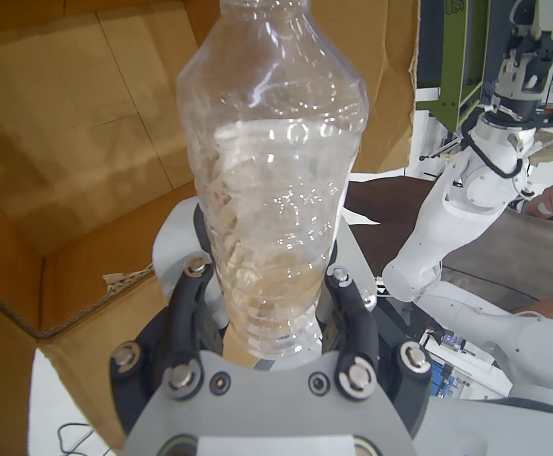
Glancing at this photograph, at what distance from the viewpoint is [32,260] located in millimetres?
226

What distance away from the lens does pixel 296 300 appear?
106 mm

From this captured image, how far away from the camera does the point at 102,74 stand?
24.6 cm

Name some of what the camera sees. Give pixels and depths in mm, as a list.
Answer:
- bottle (271, 153): 68 mm
- box wall (65, 130): 239 mm

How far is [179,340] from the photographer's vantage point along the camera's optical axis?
0.07 meters

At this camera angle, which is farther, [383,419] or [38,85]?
[38,85]

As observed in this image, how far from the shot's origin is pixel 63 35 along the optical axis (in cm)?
20.9

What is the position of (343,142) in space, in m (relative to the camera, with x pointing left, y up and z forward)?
(-0.021, 0.027, 0.073)

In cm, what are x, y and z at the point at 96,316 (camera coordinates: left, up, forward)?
(14.0, -6.9, 17.5)

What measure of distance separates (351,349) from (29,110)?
0.35m

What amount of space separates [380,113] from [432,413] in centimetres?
44.9

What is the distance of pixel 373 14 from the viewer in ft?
0.58

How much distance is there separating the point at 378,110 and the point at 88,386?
1.120 ft

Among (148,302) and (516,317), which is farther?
(516,317)

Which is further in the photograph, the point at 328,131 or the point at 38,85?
the point at 38,85

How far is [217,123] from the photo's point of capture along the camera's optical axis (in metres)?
0.07

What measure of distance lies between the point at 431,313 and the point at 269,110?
24.25 inches

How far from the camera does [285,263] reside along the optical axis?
93mm
